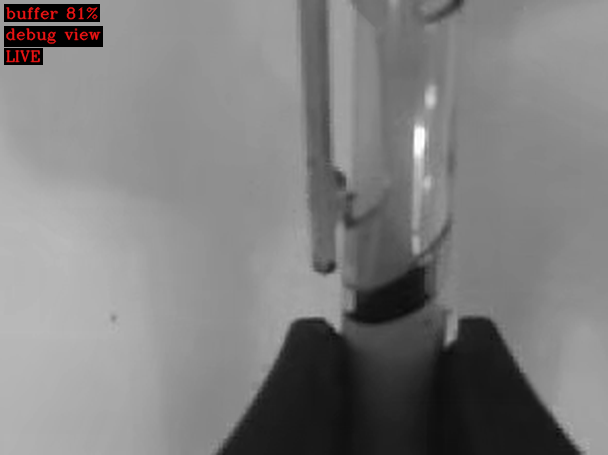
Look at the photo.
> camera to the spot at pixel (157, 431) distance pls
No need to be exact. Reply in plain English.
Measured from the camera, the spot at pixel (157, 431) is 17 centimeters away.
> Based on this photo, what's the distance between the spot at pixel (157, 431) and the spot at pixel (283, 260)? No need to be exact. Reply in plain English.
The vector from the spot at pixel (157, 431) to the spot at pixel (283, 260) has a length of 4 centimeters.
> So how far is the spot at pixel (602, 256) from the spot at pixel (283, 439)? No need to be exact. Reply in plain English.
As the crow flies, the spot at pixel (602, 256) to the spot at pixel (283, 439) is 7 centimeters.
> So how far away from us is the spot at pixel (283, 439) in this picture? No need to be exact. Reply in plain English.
The depth of the spot at pixel (283, 439) is 9 centimeters.
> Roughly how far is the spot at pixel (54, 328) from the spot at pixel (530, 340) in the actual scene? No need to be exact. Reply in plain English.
The straight-line distance between the spot at pixel (54, 328) and the spot at pixel (530, 340) is 7 centimeters.
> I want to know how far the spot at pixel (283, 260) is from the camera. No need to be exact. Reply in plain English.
The camera is separated from the spot at pixel (283, 260) by 15 centimeters.
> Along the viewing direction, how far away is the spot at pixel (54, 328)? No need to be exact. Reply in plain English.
The spot at pixel (54, 328) appears at a camera distance of 16 centimeters.
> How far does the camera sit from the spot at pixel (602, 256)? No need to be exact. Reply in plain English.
The range from the camera to the spot at pixel (602, 256) is 15 centimeters.
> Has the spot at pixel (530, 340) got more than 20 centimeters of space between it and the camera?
No.
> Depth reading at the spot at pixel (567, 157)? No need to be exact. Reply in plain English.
The camera is separated from the spot at pixel (567, 157) by 14 centimeters.
